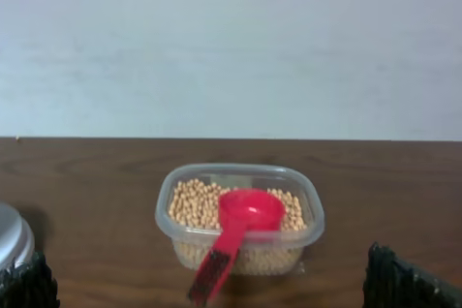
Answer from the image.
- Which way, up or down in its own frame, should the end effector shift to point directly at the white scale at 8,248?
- Move down.
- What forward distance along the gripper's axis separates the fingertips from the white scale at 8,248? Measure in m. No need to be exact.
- Looks like 0.17 m.
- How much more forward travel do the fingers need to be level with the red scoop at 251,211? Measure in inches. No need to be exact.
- Something like 8 in.
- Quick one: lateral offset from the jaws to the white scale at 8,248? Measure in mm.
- 190 mm left or so.
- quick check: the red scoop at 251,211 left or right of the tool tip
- For the red scoop at 251,211, it's right.
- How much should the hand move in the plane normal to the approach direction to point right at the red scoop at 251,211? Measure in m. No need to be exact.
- Go 0.05 m right and 0.10 m down.
